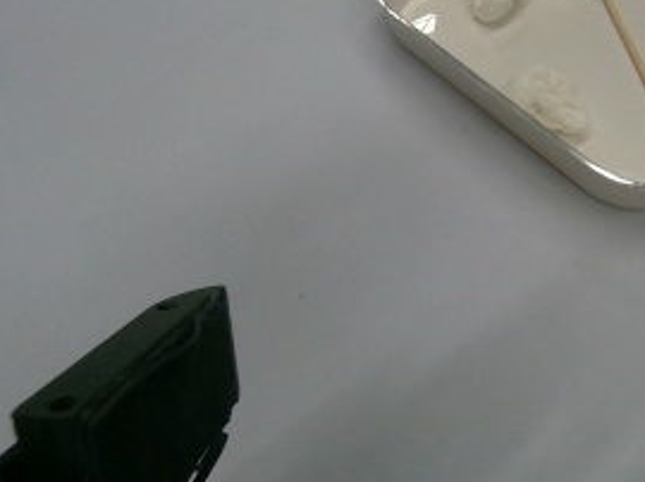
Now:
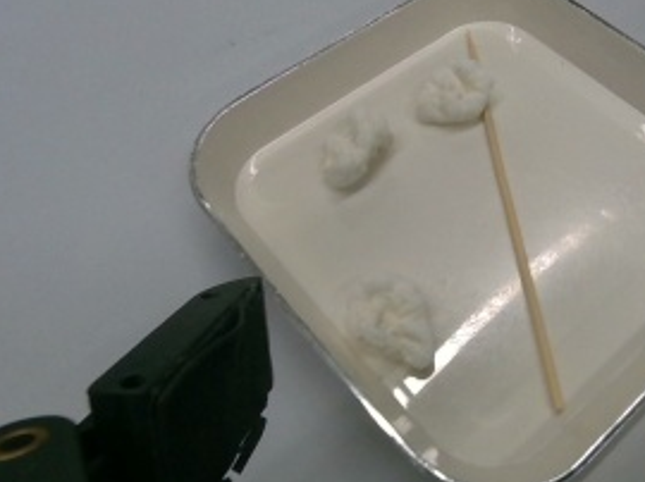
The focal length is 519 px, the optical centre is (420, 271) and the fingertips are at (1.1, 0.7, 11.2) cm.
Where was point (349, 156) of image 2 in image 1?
out of view
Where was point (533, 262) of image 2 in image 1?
out of view
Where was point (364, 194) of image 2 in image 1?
[508, 29]
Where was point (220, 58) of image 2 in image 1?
out of view
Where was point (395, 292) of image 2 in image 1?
[552, 77]
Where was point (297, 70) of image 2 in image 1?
out of view
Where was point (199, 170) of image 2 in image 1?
out of view
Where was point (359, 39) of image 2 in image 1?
out of view
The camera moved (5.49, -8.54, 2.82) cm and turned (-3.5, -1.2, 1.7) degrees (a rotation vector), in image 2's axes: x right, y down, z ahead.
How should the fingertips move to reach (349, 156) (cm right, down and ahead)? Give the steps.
Match in image 1: out of view, so can't triangulate
Depth ≈ 16.5 cm
Right of the camera = (x - centre x) * depth / focal length = (349 - 420) * 16.5 / 519 = -2.3 cm
Down from the camera = (y - centre y) * depth / focal length = (156 - 271) * 16.5 / 519 = -3.7 cm
From the fingertips = (right, down, depth) - fingertips = (-2.3, -3.7, 16.5) - (1.1, 0.7, 11.2) = (-3.4, -4.4, 5.3) cm
Between the fingers? no
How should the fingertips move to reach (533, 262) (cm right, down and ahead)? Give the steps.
Match in image 1: out of view, so can't triangulate
Depth ≈ 16.0 cm
Right of the camera = (x - centre x) * depth / focal length = (533 - 420) * 16.0 / 519 = 3.5 cm
Down from the camera = (y - centre y) * depth / focal length = (262 - 271) * 16.0 / 519 = -0.3 cm
From the fingertips = (right, down, depth) - fingertips = (3.5, -0.3, 16.0) - (1.1, 0.7, 11.2) = (2.4, -1.0, 4.8) cm
Between the fingers? no
